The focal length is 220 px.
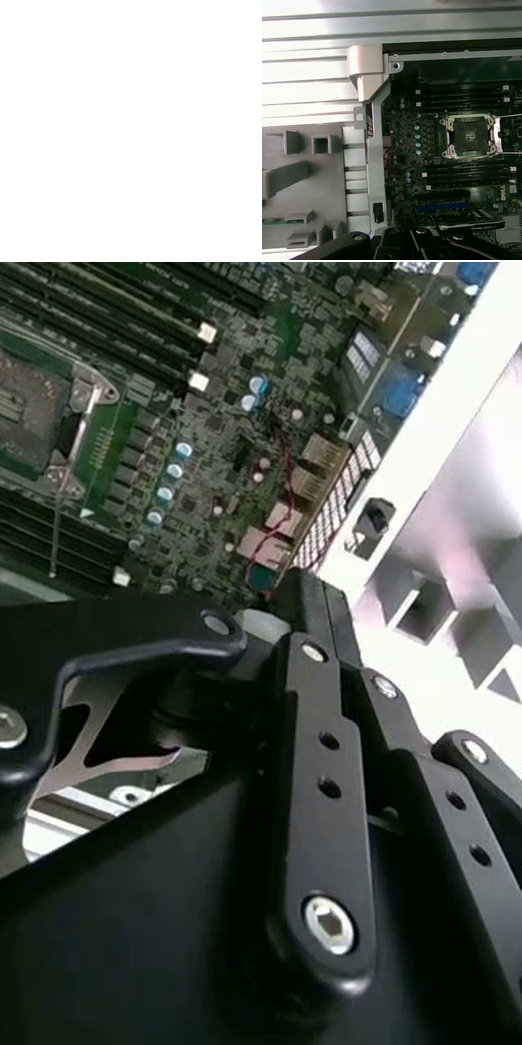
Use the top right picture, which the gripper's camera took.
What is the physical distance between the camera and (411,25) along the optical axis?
39.1 centimetres

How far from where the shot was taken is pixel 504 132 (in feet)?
1.210

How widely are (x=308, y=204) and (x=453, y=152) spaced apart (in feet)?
0.864

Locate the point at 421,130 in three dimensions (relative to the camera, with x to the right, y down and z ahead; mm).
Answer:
(50, 1, 363)

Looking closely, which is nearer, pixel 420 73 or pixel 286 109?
pixel 420 73

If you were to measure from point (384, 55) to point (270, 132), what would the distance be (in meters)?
0.232

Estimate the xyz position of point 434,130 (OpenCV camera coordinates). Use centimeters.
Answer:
(7.1, 0.1, 36.3)

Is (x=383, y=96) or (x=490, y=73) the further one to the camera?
(x=490, y=73)

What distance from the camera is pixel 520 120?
0.372m

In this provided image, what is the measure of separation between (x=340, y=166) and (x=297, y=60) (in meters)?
0.206

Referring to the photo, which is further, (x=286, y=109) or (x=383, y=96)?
(x=286, y=109)

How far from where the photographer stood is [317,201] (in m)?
0.369

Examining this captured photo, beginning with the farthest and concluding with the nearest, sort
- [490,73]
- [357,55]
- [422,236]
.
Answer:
[490,73] > [357,55] > [422,236]

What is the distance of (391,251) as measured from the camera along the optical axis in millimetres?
88

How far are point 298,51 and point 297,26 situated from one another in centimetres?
4.7

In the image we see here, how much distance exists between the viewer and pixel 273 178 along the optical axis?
0.246 m

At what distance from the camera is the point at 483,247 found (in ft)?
0.315

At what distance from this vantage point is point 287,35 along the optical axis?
0.384 meters

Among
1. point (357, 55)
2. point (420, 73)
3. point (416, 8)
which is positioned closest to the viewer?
point (357, 55)

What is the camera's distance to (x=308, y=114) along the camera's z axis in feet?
1.247

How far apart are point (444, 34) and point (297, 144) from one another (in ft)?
1.074

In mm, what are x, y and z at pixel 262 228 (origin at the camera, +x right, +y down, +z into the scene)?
(-224, 170, 362)

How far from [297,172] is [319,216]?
0.307ft
